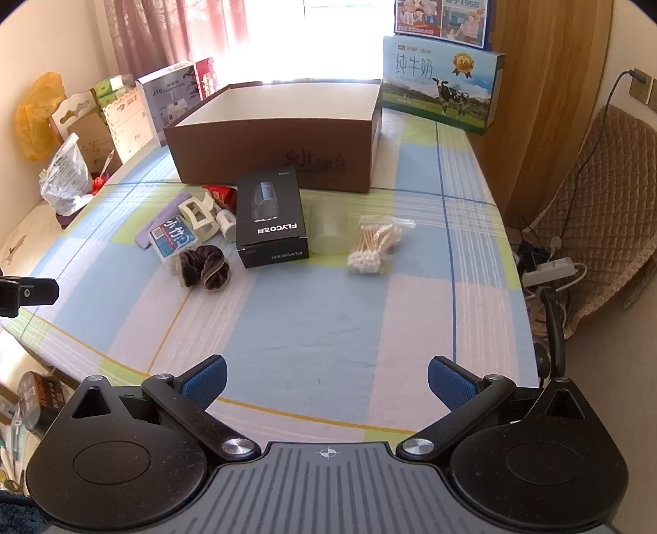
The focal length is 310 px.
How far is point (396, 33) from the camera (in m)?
0.541
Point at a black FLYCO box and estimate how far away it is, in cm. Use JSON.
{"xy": [271, 220], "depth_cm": 34.4}
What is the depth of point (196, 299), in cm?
33.6
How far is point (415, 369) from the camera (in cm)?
27.0
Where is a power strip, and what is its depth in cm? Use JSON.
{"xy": [550, 271], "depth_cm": 63.8}
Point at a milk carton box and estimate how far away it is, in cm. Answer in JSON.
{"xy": [439, 88], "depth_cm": 56.7}
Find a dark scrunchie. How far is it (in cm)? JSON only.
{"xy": [204, 267], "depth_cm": 32.5}
